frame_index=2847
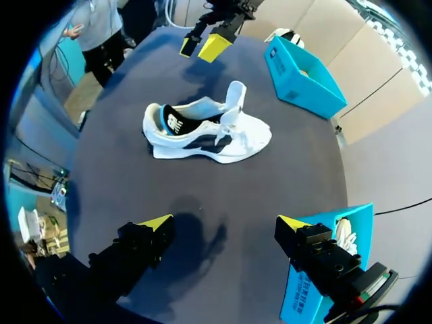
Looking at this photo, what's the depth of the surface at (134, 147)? 0.290 m
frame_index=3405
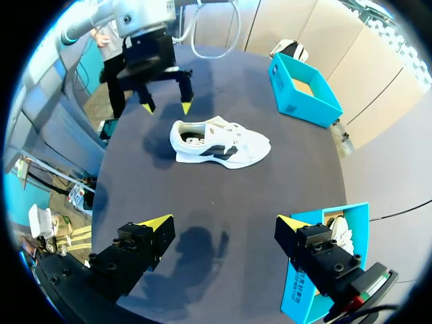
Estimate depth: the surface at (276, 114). 0.536 m
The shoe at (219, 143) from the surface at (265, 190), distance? 0.201 m
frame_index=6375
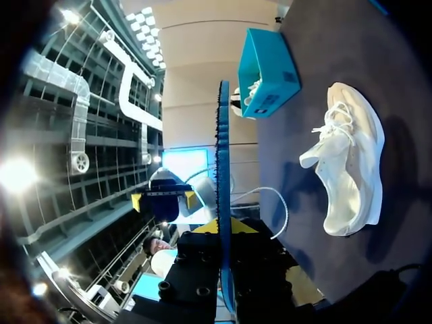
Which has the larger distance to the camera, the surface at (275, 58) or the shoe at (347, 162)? the surface at (275, 58)
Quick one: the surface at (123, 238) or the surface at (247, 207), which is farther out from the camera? the surface at (123, 238)
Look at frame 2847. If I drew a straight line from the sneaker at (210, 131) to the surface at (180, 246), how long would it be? 0.243 m
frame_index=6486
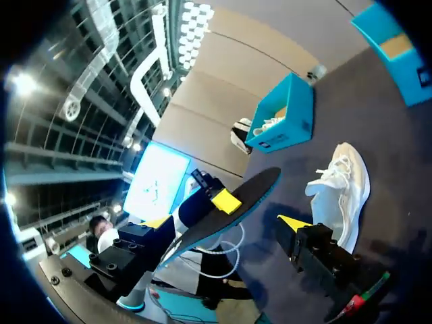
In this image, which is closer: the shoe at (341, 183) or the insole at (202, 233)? the insole
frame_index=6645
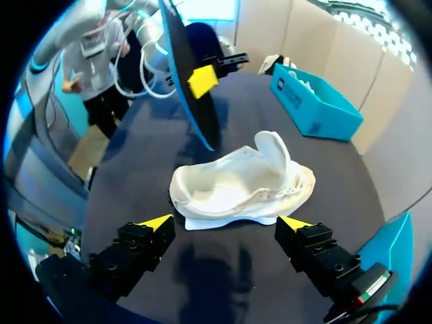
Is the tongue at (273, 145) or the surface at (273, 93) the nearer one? the tongue at (273, 145)
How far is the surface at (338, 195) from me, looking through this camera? 0.303 m
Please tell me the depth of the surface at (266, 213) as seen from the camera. 0.223 m
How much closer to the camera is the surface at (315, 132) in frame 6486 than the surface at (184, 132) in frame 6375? 1.560 m
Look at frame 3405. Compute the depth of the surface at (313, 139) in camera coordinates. 0.528 m
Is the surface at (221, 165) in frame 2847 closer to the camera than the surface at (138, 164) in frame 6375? yes
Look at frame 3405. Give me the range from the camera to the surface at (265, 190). 0.413 m
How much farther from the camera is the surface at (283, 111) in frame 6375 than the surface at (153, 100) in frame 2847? 0.200 m
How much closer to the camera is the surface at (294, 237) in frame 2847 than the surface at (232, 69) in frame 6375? 1.856 m
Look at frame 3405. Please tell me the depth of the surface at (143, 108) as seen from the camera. 0.452 m
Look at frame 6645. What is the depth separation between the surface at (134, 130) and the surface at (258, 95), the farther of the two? 0.173 m
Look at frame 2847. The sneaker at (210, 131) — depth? 0.245 m
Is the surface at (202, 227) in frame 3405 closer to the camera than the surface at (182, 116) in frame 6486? yes
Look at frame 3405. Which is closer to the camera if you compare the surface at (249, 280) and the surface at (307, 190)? the surface at (249, 280)
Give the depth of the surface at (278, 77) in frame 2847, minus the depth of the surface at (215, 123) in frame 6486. -1.670 m
